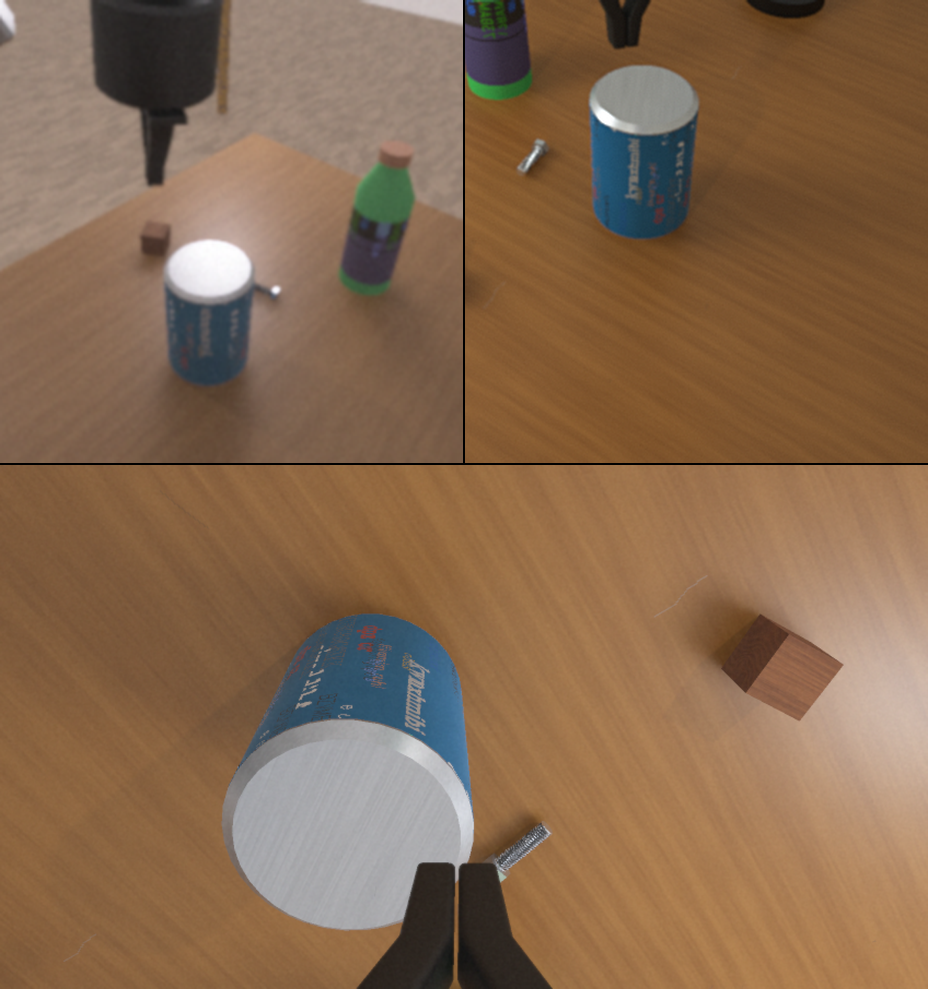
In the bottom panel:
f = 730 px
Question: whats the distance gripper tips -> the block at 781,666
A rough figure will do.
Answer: 20 cm.

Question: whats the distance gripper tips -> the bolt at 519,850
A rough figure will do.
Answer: 21 cm.

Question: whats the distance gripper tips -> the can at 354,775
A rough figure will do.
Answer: 8 cm.

